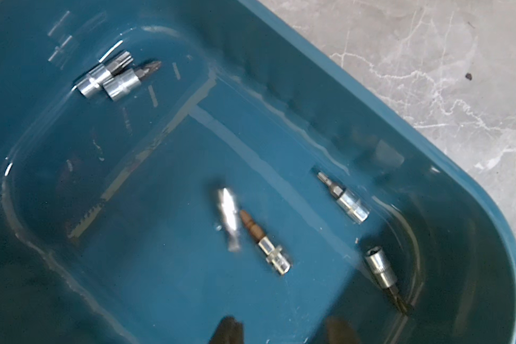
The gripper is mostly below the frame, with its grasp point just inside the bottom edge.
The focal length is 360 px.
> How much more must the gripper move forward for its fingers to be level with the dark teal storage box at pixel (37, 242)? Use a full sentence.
The axial distance from the jaws to the dark teal storage box at pixel (37, 242) is 7.7 centimeters.
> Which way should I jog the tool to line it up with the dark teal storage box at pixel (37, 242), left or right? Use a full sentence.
The side of the gripper that the dark teal storage box at pixel (37, 242) is on is the left.
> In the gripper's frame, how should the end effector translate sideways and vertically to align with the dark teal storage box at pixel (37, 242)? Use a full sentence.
The in-plane displacement from the gripper axis to the dark teal storage box at pixel (37, 242) amounts to 12.4 centimeters to the left and 3.9 centimeters down.
